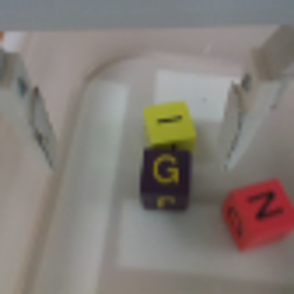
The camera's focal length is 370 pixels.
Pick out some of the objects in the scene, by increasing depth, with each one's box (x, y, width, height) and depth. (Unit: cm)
1. red letter cube: [224, 178, 70, 70]; 24.5 cm
2. purple letter cube: [140, 150, 52, 60]; 26.1 cm
3. white plastic tray: [32, 56, 262, 238]; 27.2 cm
4. yellow letter cube: [144, 102, 52, 48]; 28.0 cm

